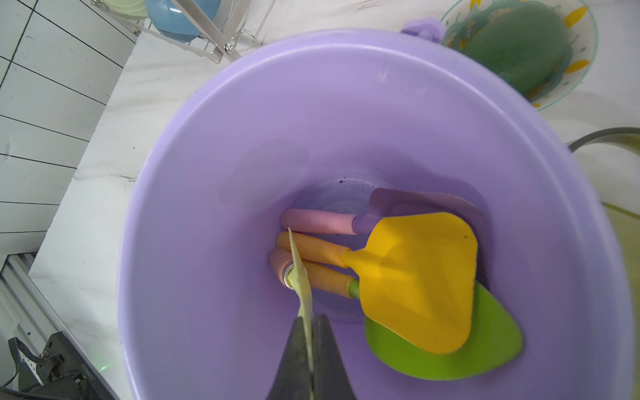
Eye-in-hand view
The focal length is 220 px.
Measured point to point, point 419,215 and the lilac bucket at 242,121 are 4.8 inches apart.
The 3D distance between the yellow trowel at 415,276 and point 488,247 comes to 1.6 inches.
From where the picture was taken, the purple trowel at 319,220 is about 8.9 inches away.
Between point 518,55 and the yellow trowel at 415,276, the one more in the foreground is the yellow trowel at 415,276.
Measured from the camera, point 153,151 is 4.9 inches away.
